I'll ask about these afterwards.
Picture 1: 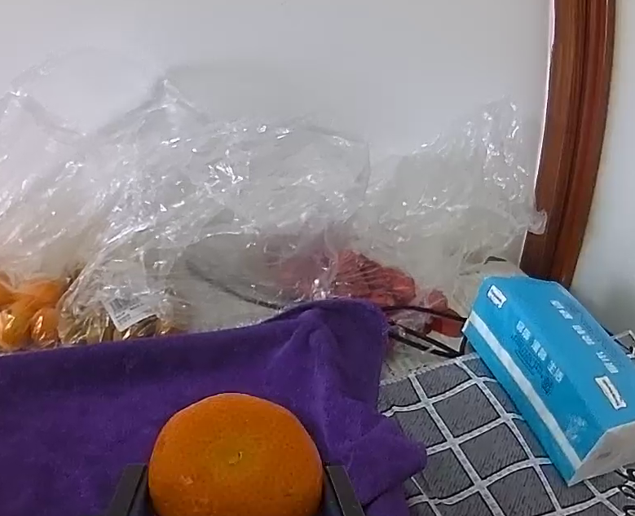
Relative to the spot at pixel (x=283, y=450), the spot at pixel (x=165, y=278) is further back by 27 centimeters.
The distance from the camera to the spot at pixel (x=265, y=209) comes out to 35 centimeters.
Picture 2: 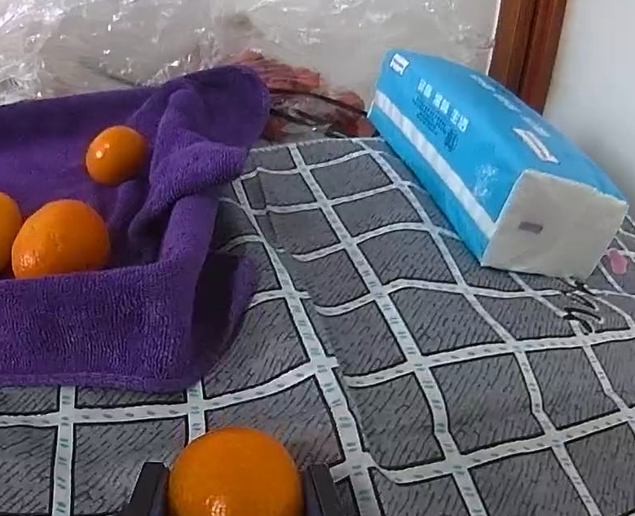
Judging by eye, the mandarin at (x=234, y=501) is 9 centimeters from the camera.
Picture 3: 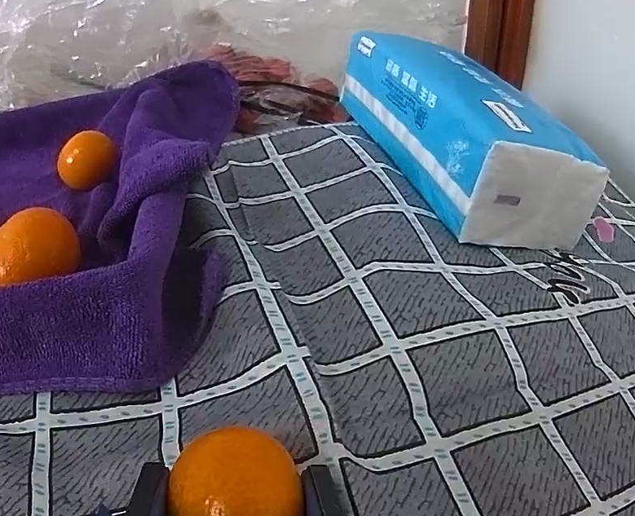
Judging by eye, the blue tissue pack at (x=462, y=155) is 21 centimeters from the camera.
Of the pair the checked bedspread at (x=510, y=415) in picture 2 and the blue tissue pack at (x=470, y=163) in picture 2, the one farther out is the blue tissue pack.
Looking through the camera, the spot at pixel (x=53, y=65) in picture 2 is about 31 centimeters away.
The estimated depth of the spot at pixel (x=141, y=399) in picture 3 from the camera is 15 centimeters.
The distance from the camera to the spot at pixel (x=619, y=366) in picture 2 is 19 centimeters.
